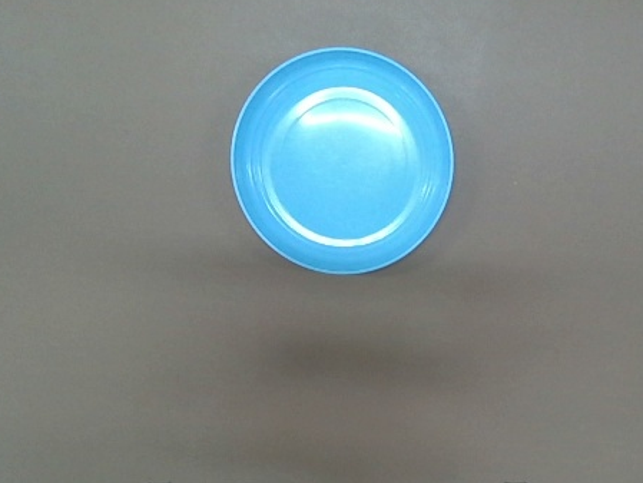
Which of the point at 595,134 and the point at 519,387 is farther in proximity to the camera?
the point at 519,387

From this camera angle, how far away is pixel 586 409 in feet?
1.765

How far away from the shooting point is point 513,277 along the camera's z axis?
0.524 meters

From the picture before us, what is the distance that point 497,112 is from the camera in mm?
502

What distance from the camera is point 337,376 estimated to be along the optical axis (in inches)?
21.88

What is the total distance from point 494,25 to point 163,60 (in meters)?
0.296

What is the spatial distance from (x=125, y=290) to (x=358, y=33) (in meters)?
0.328

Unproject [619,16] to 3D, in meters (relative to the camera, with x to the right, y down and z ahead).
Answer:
(0.263, -0.199, 0.480)

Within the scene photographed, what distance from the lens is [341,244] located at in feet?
1.723

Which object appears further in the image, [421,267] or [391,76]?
[421,267]

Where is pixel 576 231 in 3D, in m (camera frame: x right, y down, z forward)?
(0.244, -0.010, 0.512)

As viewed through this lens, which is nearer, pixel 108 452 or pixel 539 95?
pixel 539 95

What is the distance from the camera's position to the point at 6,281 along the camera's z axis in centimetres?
57.0

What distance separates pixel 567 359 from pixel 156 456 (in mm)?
440

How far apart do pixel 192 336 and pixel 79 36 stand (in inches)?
11.42

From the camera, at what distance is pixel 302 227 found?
1.735ft

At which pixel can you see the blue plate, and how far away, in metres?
(342, 161), 0.519 metres

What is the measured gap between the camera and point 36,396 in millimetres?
588
